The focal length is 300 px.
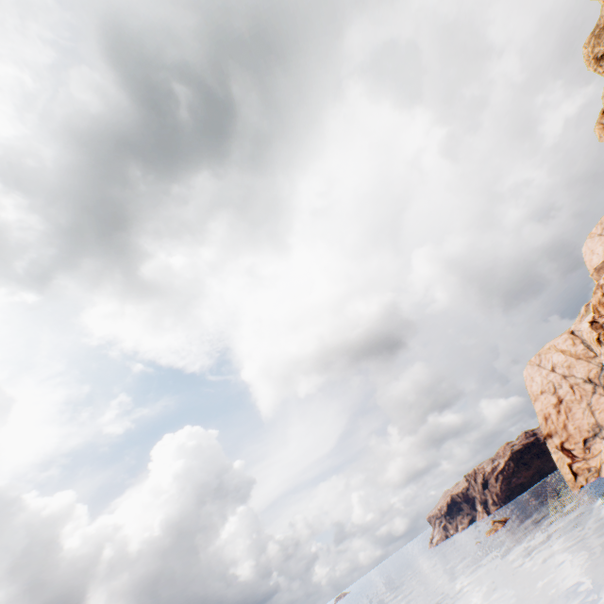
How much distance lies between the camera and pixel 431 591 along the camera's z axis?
72.6m

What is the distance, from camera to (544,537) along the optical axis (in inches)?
2120

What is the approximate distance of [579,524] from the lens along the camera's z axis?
48125 mm

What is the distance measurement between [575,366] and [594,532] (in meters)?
51.4

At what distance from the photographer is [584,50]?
28234 millimetres

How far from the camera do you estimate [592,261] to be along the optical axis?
262 feet

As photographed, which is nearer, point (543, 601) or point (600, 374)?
point (543, 601)

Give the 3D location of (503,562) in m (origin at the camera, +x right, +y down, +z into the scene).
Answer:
(37.32, 48.33, 55.94)

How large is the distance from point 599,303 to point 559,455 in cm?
4228

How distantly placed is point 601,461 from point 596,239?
5435cm

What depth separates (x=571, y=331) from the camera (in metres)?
79.9

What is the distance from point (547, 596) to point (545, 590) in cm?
226

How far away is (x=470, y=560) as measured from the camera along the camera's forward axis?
75.2 m

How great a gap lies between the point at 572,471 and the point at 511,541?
73.1 feet

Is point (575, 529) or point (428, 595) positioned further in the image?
point (428, 595)

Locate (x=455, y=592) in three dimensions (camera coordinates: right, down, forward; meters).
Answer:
(30.12, 57.00, 59.31)

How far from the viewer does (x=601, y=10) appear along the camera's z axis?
27203 millimetres

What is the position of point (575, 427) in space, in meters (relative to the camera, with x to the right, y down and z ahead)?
(70.40, 32.46, 77.81)

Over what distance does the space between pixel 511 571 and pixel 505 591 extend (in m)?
7.52

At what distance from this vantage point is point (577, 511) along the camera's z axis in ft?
179

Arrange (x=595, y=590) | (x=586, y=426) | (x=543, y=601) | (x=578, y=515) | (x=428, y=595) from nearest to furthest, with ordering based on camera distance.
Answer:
(x=595, y=590), (x=543, y=601), (x=578, y=515), (x=428, y=595), (x=586, y=426)

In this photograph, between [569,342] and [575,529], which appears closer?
[575,529]

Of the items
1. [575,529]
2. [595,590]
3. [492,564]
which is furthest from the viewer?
[492,564]
